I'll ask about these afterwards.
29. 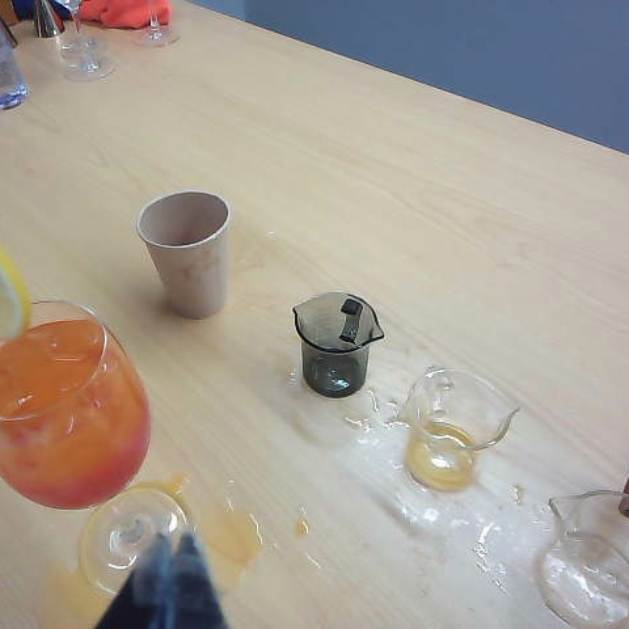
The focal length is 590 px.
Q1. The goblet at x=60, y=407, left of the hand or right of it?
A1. left

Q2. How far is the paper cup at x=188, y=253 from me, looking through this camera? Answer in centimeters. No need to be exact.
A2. 46 centimetres

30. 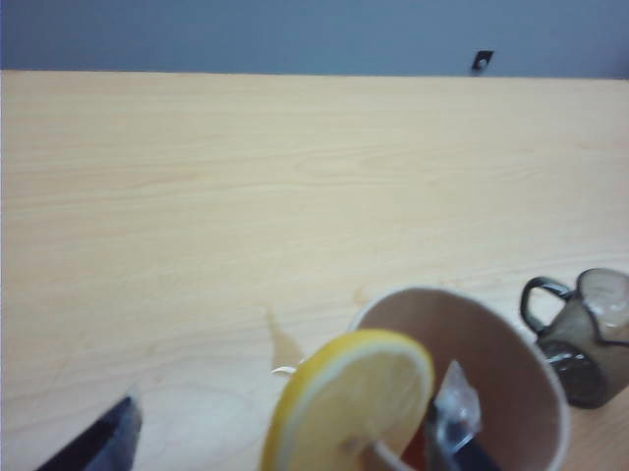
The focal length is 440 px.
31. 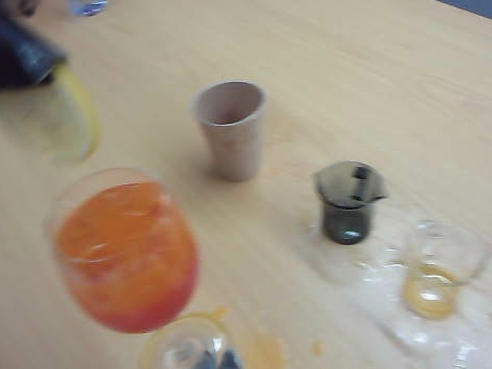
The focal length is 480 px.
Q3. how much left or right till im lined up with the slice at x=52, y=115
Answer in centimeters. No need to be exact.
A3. left 10 centimetres

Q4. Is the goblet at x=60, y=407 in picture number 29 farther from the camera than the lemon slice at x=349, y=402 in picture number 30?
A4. yes

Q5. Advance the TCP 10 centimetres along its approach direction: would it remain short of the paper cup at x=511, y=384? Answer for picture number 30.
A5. no

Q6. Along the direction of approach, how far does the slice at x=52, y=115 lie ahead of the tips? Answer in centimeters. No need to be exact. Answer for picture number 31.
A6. 16 centimetres

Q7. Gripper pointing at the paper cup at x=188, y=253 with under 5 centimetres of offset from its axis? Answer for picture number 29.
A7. no

